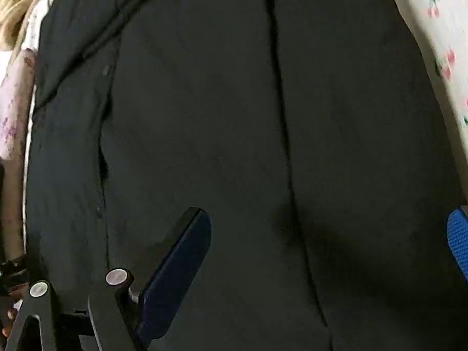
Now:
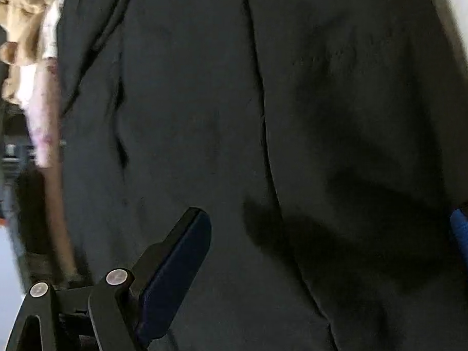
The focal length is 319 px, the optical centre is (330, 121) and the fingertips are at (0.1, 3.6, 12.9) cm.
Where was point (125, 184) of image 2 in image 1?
[103, 195]
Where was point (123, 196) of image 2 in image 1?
[98, 207]
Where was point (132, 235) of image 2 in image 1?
[104, 243]
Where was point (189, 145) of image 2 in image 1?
[184, 172]
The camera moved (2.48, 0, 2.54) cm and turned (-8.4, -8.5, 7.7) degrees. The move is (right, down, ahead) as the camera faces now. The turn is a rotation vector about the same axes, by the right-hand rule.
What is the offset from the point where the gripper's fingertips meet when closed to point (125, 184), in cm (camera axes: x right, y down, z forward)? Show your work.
In image 1: (103, 195)
Lens distortion: too large to triangulate
Depth ≈ 25.2 cm
Right of the camera ≈ -19.4 cm
Down from the camera ≈ 6.0 cm
From the fingertips = (right, down, depth) − fingertips = (-19.4, 6.0, 25.2) − (0.1, 3.6, 12.9) = (-19.5, 2.4, 12.3) cm
Between the fingers? no
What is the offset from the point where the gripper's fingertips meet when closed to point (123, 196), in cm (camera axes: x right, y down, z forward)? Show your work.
In image 1: (98, 207)
Lens distortion: too large to triangulate
Depth ≈ 25.4 cm
Right of the camera ≈ -19.9 cm
Down from the camera ≈ 7.3 cm
From the fingertips = (right, down, depth) − fingertips = (-19.9, 7.3, 25.4) − (0.1, 3.6, 12.9) = (-20.0, 3.7, 12.5) cm
Between the fingers? no
